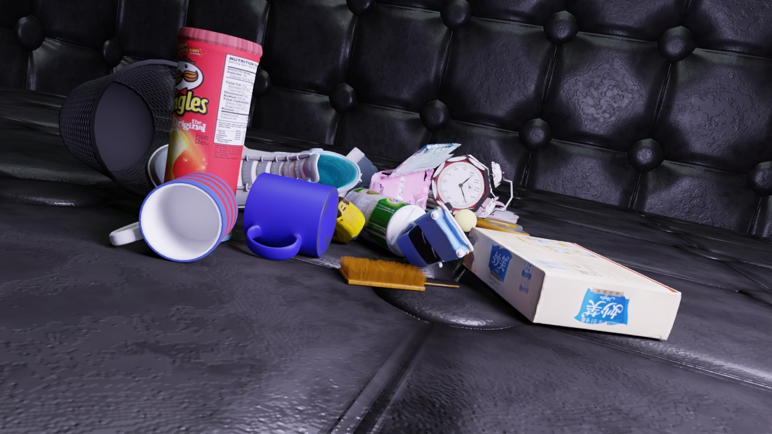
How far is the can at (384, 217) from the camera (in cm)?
73.5
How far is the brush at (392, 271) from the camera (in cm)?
57.6
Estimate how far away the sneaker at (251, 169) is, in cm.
71.6
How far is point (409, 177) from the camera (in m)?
0.86
